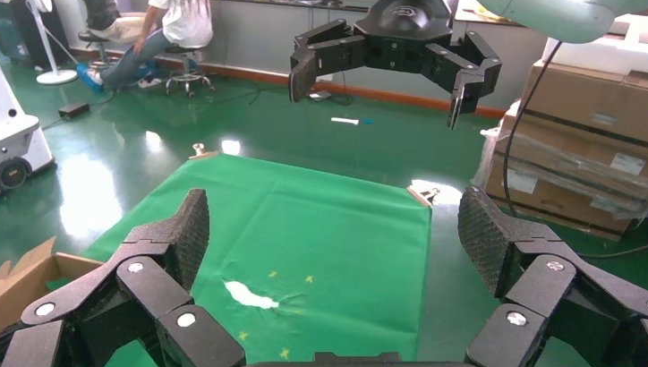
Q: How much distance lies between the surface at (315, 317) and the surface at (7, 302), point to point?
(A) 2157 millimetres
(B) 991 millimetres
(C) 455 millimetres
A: C
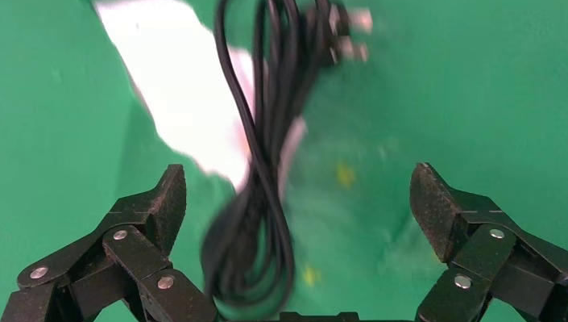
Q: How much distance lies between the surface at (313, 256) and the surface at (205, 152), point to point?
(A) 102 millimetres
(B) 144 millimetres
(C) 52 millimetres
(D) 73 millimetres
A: A
